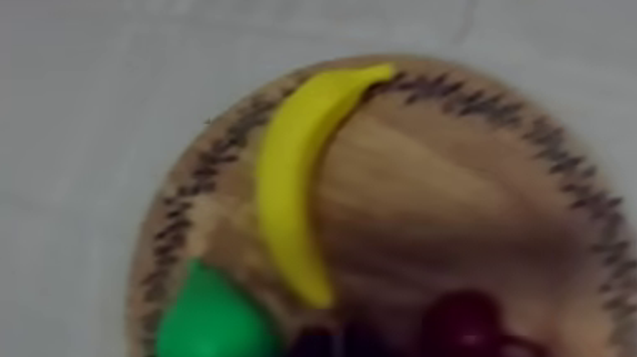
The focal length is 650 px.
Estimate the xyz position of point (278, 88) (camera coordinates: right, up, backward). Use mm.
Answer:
(-26, 58, -411)

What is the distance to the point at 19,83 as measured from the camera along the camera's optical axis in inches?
19.28

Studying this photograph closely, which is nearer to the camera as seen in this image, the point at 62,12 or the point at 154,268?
the point at 154,268

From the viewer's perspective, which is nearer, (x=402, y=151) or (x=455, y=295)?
(x=455, y=295)

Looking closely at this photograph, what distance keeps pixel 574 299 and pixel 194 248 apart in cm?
22.9

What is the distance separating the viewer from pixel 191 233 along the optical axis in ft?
1.31

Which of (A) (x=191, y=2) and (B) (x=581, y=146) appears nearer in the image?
(B) (x=581, y=146)

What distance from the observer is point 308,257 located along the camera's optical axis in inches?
13.92

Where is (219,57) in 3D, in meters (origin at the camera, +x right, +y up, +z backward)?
(-0.070, 0.085, -0.443)

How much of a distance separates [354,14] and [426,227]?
0.16 m

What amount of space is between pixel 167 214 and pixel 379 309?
14.8cm

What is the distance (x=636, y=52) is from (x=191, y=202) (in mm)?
300

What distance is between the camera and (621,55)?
1.217 ft

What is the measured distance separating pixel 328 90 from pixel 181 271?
14.3 cm

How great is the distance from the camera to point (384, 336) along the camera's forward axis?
1.170 ft

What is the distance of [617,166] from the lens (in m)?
0.35

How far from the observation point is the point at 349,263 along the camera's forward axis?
37.4cm

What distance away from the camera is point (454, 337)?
305 millimetres

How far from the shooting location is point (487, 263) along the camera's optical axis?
0.35 meters

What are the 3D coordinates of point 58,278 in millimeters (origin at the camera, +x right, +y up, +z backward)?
(-184, -68, -425)

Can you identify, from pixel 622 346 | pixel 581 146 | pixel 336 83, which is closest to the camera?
pixel 622 346

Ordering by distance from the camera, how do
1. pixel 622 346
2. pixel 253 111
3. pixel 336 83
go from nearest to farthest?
pixel 622 346 → pixel 336 83 → pixel 253 111
